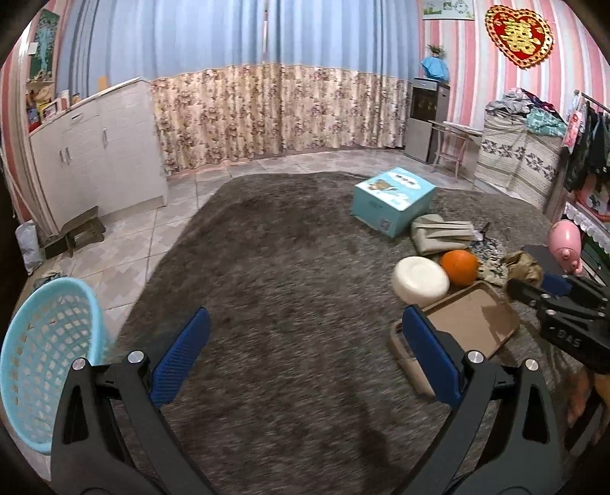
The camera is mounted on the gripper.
distance camera to the surface at [275, 275] ... 228 millimetres
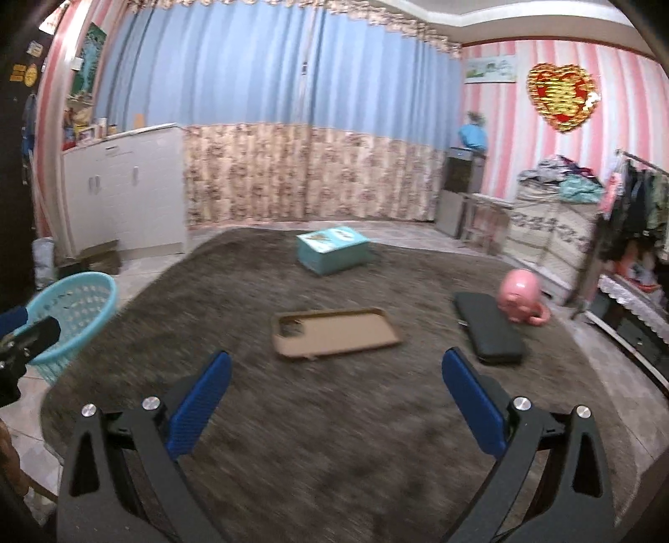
distance camera to the surface at [397, 202] ... 2824 millimetres
